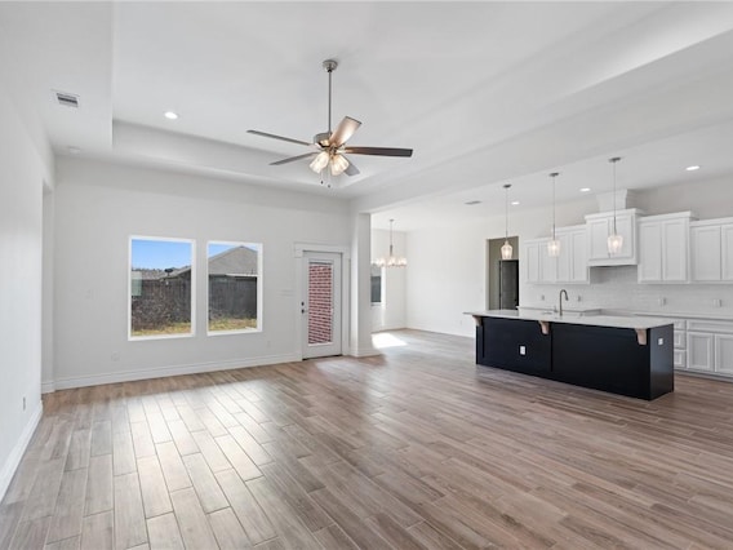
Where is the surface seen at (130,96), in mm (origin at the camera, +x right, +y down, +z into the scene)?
(-2470, -1872, 4012)

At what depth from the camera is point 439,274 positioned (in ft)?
36.1

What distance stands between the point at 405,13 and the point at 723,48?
7.13 ft

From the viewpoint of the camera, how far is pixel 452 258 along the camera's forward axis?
1065cm

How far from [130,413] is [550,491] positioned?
4.07 metres

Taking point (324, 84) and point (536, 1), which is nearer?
point (536, 1)

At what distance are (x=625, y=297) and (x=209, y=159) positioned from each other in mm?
7430

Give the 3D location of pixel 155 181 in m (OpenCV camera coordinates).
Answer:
(-3.12, -1.38, 5.66)

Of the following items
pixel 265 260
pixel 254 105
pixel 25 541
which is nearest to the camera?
pixel 25 541

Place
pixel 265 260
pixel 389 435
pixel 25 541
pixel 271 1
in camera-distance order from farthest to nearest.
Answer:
1. pixel 265 260
2. pixel 389 435
3. pixel 271 1
4. pixel 25 541

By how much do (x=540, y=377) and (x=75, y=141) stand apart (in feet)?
22.6

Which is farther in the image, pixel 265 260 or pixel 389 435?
pixel 265 260

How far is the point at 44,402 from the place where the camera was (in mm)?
4446

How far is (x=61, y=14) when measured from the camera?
7.57 ft

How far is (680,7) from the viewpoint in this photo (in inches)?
105

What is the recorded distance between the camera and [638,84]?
3151 mm

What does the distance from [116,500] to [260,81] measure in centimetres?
363

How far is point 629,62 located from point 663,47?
0.22m

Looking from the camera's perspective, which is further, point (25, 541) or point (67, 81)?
point (67, 81)

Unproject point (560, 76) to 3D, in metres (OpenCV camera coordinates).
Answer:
(1.67, -1.71, 3.39)

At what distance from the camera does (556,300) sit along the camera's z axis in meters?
8.26

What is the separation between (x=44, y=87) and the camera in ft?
10.4

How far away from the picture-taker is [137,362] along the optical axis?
5499 mm
